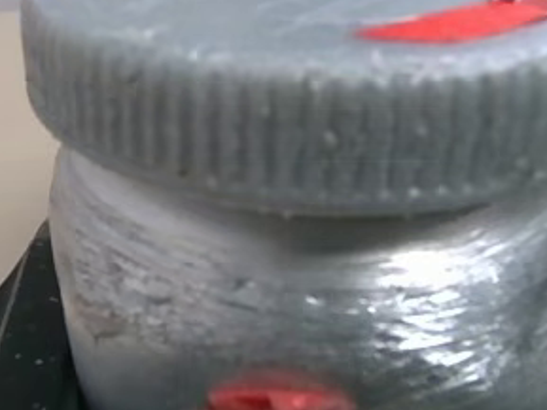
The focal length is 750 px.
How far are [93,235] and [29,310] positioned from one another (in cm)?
1.6

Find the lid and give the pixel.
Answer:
(332,59)

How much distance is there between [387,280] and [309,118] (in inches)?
0.53

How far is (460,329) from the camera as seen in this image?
0.057 m

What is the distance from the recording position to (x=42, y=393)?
6.1cm

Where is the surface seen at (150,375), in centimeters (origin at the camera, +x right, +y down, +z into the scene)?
(-1.0, 1.3, 5.8)

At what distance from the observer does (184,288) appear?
0.055 m

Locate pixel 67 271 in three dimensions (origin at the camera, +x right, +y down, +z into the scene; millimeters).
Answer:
(-17, 6, 61)

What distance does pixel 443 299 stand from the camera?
0.056m

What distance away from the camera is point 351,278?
0.055 metres

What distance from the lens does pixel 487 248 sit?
2.25 inches

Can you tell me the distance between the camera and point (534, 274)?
60mm

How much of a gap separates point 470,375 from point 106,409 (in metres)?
0.029

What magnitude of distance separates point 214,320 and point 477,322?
2.0 centimetres

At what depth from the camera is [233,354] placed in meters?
0.056
